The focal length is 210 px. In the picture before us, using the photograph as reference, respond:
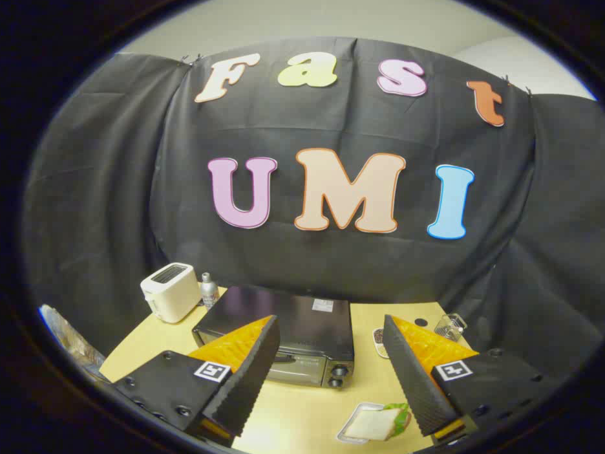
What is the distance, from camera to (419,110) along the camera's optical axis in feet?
1.753

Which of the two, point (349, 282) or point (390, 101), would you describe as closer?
point (390, 101)

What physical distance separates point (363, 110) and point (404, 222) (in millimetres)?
458

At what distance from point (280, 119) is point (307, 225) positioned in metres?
0.434

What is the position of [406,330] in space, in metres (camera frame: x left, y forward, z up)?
(-0.060, 0.102, -0.072)

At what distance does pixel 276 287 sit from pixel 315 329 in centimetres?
46.0

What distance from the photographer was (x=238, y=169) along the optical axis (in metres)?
0.725

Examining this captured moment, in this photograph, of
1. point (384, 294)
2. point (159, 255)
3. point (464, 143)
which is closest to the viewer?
point (464, 143)

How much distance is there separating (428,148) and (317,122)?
383mm

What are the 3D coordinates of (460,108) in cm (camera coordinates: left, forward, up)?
(-54.4, 48.9, 51.7)

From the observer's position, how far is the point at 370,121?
23.01 inches

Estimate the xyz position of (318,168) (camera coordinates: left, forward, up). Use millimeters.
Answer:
(-48, 656, 216)

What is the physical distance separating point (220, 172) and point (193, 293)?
1.700ft

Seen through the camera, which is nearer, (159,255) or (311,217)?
(311,217)

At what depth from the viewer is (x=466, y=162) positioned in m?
0.547

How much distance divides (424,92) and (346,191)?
0.522 m

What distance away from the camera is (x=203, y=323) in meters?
0.373

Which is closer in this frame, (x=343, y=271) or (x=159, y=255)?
(x=343, y=271)

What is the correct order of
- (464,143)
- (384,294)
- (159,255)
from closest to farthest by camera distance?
(464,143)
(384,294)
(159,255)

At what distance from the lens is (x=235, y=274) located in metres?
0.859

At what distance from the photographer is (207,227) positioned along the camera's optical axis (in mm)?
822

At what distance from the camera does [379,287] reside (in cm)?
72.7

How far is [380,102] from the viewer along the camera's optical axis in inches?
22.00
